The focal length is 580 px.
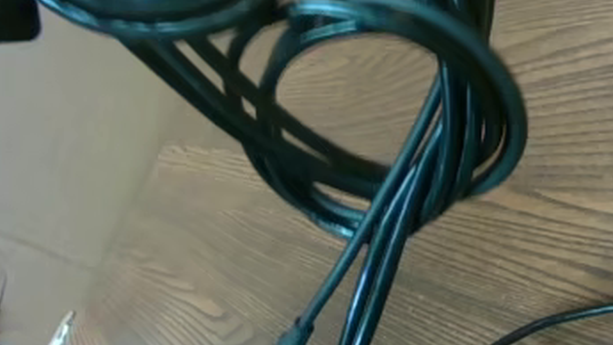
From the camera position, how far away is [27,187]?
0.904 metres

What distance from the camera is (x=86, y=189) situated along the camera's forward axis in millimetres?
943

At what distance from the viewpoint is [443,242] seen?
0.371 metres

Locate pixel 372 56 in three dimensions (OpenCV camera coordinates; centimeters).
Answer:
(6.5, -11.4, 56.5)

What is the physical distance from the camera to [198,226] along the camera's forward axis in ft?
2.315

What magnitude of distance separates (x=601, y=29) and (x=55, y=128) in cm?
79.8

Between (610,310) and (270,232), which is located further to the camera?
(270,232)

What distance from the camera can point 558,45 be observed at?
14.54 inches

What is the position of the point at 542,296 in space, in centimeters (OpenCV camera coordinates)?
(12.6, 6.6, 29.4)

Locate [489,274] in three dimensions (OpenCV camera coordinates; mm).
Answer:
(108, 60, 329)

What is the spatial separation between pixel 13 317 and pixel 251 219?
51.1 cm

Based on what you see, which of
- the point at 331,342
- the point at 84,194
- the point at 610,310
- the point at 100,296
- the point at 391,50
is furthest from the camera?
the point at 84,194

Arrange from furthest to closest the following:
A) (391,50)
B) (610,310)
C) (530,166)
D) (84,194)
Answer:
(84,194), (391,50), (530,166), (610,310)

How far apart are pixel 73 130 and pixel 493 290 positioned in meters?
0.772

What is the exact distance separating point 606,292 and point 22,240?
0.853 m

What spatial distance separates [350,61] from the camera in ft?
1.944

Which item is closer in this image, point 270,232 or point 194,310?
point 270,232

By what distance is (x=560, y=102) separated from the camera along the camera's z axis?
0.346 metres

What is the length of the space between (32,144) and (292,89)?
45.1 centimetres

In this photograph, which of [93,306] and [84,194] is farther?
[84,194]

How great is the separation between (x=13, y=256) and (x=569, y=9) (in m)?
0.834

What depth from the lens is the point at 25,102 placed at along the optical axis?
896mm

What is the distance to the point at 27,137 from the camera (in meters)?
0.900
